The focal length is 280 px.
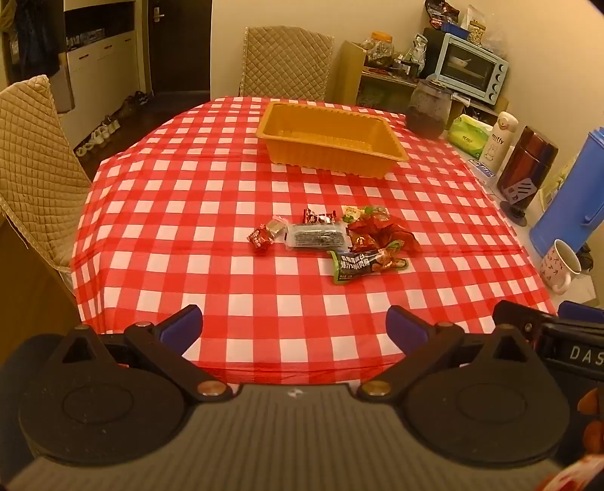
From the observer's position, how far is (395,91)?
1.471 m

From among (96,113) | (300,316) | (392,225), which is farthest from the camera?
(96,113)

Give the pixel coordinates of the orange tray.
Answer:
(393, 151)

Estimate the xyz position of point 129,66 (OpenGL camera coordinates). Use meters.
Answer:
(-1.756, 1.829, -2.191)

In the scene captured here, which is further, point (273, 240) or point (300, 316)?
point (273, 240)

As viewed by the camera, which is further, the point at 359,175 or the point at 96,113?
the point at 96,113

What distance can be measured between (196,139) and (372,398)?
0.608 metres

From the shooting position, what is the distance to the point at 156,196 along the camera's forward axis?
0.420m

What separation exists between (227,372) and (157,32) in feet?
11.412

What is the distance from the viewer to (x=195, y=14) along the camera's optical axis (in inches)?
84.11

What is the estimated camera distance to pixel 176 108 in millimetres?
2506

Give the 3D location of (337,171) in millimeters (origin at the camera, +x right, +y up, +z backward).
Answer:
(80, 125, -514)

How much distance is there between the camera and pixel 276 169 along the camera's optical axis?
50.0 centimetres

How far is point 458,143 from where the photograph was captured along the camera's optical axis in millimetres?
729

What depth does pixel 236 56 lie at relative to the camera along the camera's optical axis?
4.313 ft

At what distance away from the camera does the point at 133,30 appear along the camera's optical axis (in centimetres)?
201.7

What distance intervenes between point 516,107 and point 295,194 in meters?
1.470

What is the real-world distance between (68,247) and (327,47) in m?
1.392
